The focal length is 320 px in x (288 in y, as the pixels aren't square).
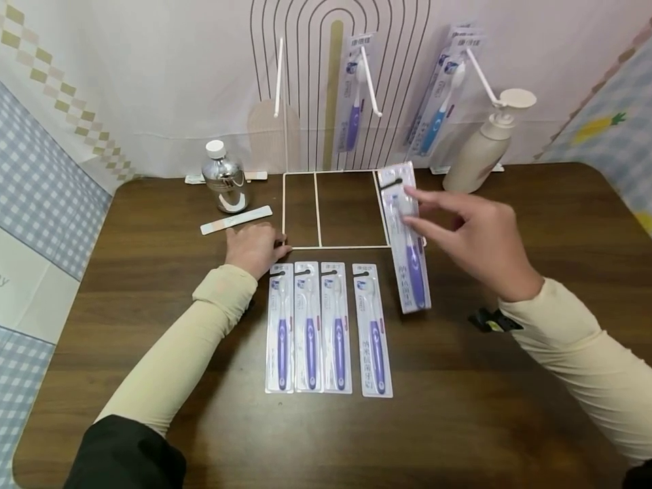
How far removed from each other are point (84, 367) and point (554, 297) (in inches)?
24.31

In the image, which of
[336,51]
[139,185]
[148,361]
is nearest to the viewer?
[148,361]

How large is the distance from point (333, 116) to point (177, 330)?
465mm

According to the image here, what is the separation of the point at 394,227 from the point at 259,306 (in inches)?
10.16

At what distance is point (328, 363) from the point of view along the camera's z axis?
1.567 feet

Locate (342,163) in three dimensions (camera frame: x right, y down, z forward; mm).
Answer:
(34, -187, 692)

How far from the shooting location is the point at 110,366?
0.460 metres

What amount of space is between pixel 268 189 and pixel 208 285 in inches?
12.41

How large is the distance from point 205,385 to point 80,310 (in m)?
0.266

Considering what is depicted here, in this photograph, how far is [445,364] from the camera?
1.612ft

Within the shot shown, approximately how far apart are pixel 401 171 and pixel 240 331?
0.354 meters

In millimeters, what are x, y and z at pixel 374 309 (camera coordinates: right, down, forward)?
(76, 114, 531)

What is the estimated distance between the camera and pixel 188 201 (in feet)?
2.109

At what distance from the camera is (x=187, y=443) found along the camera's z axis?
0.414 meters

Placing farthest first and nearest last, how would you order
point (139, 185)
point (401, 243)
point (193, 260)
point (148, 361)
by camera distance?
point (139, 185) > point (193, 260) > point (401, 243) > point (148, 361)

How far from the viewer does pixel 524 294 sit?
14.17 inches

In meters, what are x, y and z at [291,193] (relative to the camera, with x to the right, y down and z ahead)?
(-0.073, -0.117, 0.664)

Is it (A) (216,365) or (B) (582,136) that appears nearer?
(A) (216,365)

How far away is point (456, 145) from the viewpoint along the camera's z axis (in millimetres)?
686

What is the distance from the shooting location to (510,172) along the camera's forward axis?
2.347ft

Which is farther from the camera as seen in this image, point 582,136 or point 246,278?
point 582,136

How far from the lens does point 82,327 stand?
482mm

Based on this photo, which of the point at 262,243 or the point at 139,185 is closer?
the point at 262,243
